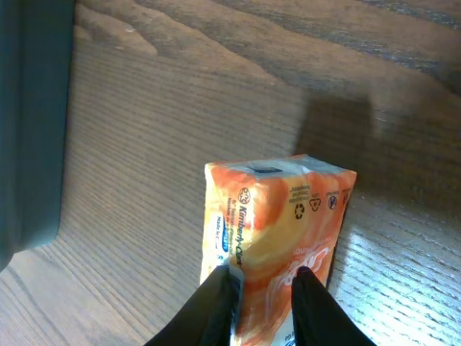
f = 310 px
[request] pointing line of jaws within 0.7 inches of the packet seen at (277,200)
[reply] No
